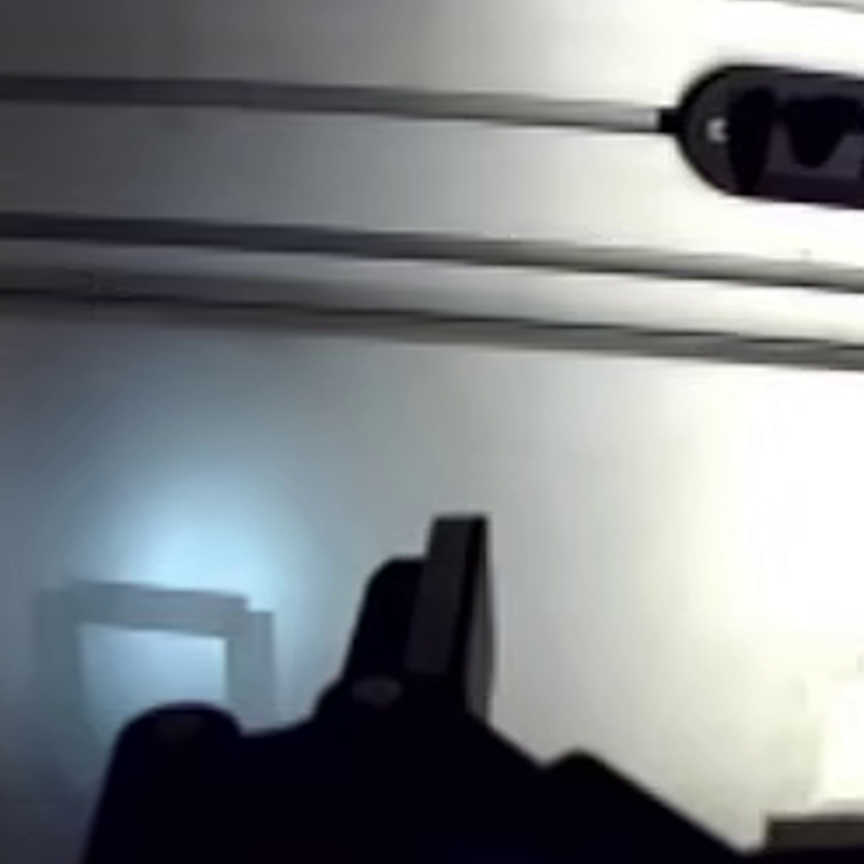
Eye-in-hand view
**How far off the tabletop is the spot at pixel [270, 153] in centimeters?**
About 0.0 cm

